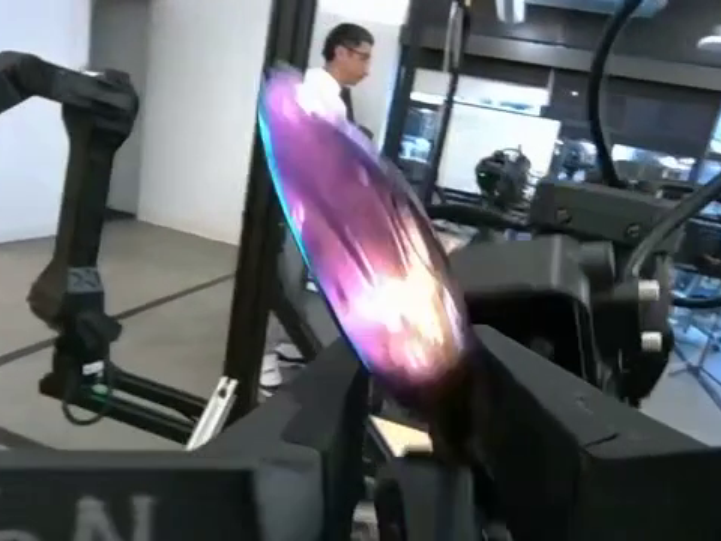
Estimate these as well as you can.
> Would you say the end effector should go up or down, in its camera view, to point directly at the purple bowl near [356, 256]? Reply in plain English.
Pointing the TCP at the purple bowl means moving it in the image up.
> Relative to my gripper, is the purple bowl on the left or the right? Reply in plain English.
For alignment with the purple bowl, the direction of travel is left.
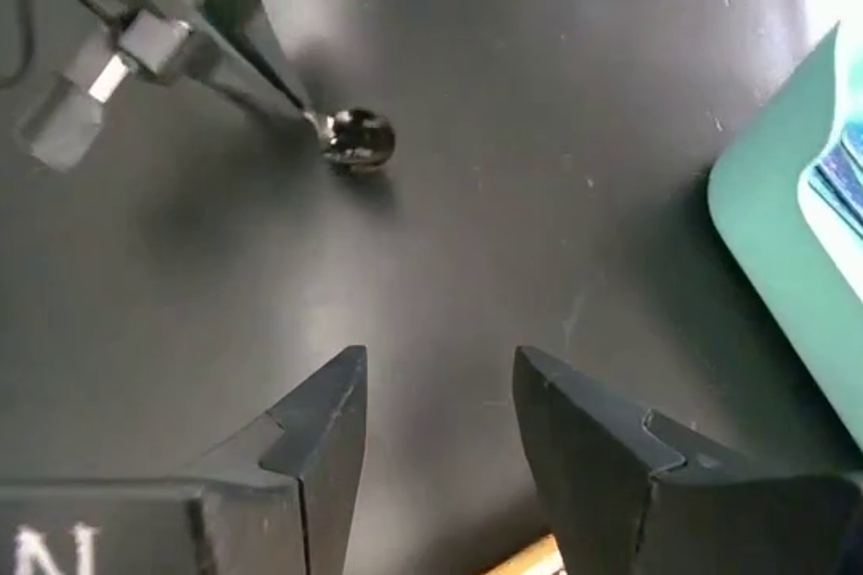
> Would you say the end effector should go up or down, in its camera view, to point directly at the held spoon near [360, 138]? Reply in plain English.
Pointing the TCP at the held spoon near [360, 138] means moving it in the image up.
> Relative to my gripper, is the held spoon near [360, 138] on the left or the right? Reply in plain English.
For alignment with the held spoon near [360, 138], the direction of travel is left.
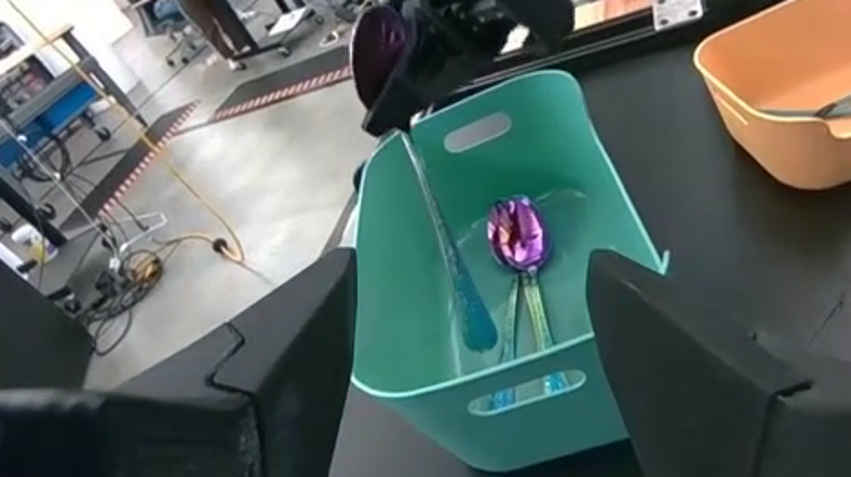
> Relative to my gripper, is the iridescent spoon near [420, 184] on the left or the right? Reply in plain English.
For alignment with the iridescent spoon near [420, 184], the direction of travel is left.
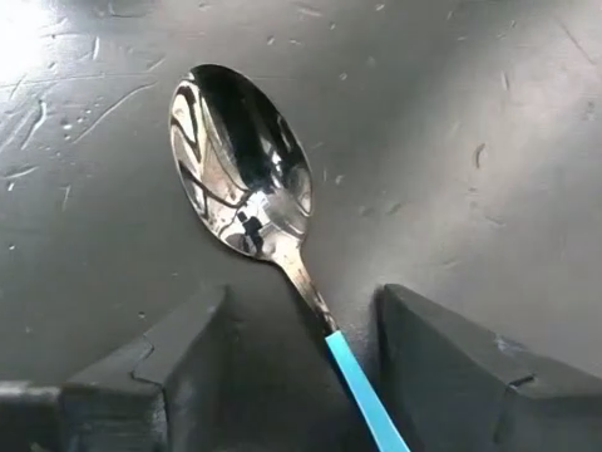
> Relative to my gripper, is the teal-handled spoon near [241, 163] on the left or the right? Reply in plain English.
For alignment with the teal-handled spoon near [241, 163], the direction of travel is left.
